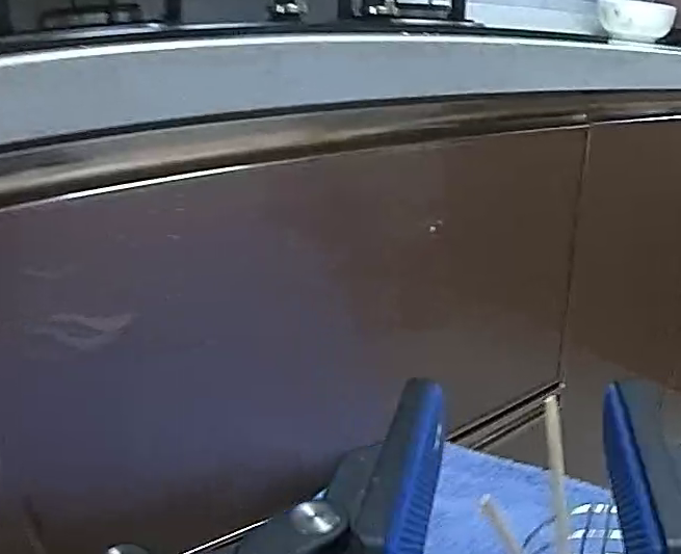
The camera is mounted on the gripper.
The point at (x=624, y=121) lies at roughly 0.616 meters from the camera.
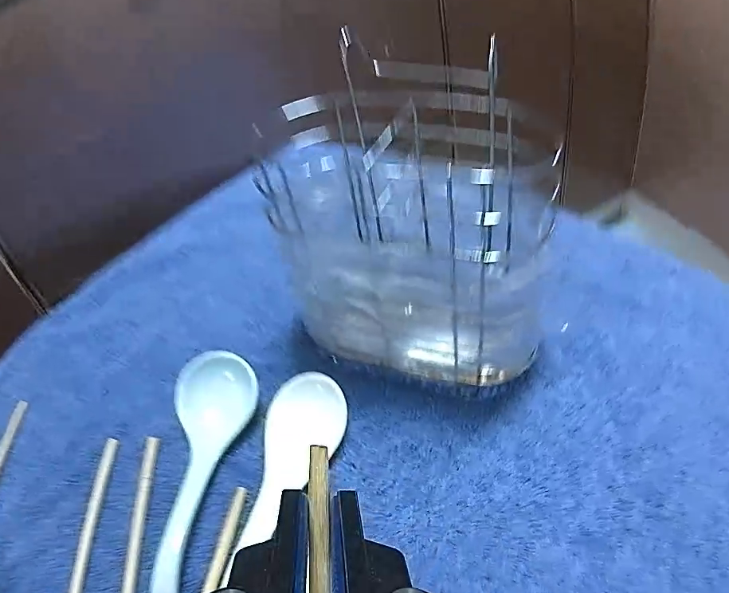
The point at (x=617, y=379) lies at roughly 0.258 meters from the camera.
